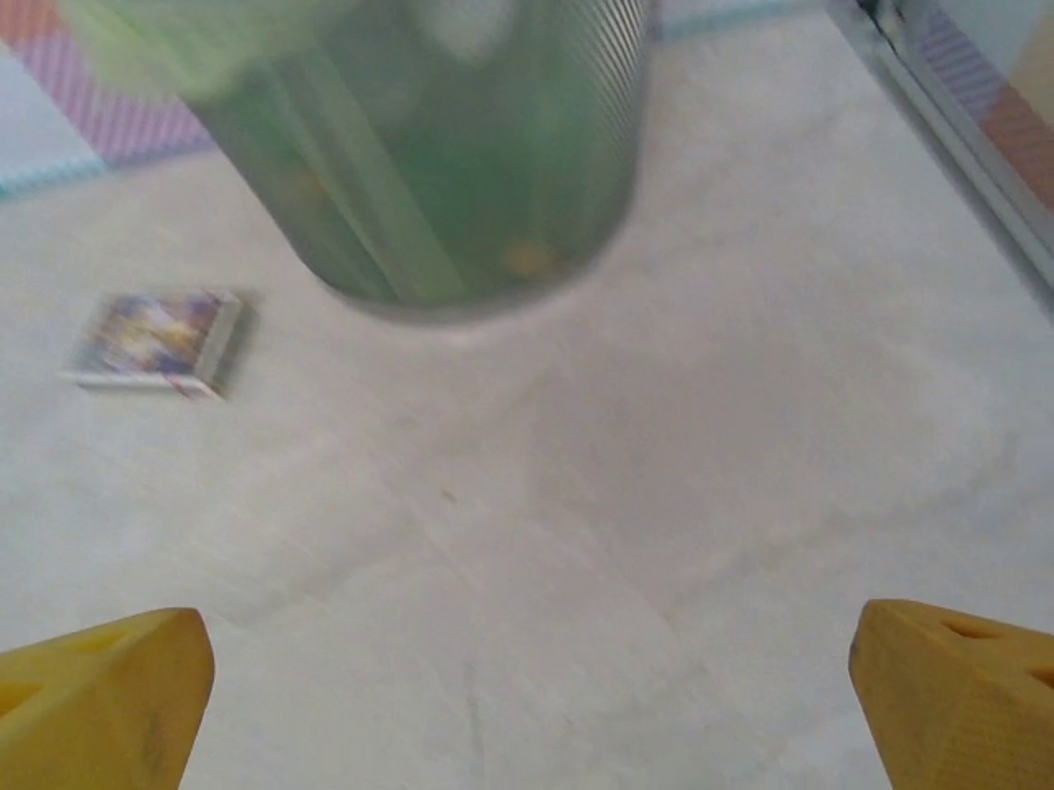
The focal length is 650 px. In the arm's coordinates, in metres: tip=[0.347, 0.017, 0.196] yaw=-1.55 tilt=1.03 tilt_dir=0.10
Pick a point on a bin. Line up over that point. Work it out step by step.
Bin: pixel (437, 147)
Spot straight below the gripper: (591, 742)
Gap right in the picture ≈ -0.040 m
Gap up in the picture ≈ 0.192 m
Picture right, in the arm's axes = (cos(yaw), sin(yaw)) = (cos(-1.55), sin(-1.55)) = (0.021, -1.000)
Picture up, in the arm's axes = (-sin(yaw), cos(yaw)) = (1.000, 0.021)
Move = gap right · picture right + gap up · picture up = -0.040 · (0.021, -1.000) + 0.192 · (1.000, 0.021) = (0.191, 0.044) m
Target = tip + move = (0.347, 0.017) + (0.191, 0.044) = (0.538, 0.061) m
Distance to move = √(0.191² + 0.044²) = 0.196 m
Lined up to begin with (within 0.02 m)? 0.196 ≥ 0.02, so no
